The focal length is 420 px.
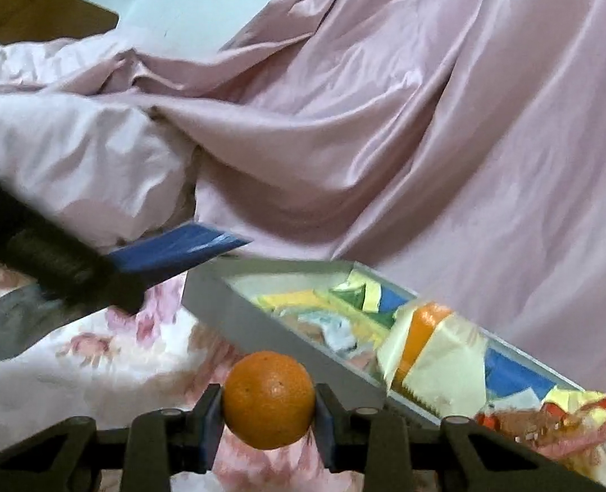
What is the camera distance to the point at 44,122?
327 millimetres

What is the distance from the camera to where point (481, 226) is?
0.531 m

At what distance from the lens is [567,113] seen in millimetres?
492

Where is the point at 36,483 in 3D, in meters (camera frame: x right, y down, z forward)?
(-0.044, 0.039, 0.050)

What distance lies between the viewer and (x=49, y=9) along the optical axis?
93.2 cm

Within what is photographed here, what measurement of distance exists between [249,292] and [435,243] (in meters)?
0.315

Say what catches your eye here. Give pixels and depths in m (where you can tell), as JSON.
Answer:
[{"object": "rumpled pink quilt", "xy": [431, 129], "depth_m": 0.468}, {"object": "blue packet", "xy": [176, 248]}, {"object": "red snack bag", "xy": [598, 418], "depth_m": 0.155}]

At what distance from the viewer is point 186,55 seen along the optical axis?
1.747 ft

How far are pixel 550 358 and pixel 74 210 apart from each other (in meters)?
0.574

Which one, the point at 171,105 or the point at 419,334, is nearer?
the point at 419,334

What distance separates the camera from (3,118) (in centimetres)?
29.3

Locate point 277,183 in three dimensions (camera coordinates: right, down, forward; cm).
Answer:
(-2.9, -7.2, 47.8)

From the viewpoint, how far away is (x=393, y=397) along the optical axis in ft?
0.625

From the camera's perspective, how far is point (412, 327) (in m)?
0.197

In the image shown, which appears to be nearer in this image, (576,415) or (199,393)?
(576,415)

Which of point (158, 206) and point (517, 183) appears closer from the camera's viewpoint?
point (158, 206)

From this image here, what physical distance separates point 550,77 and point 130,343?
65.2cm

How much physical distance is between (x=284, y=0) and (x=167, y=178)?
305 millimetres
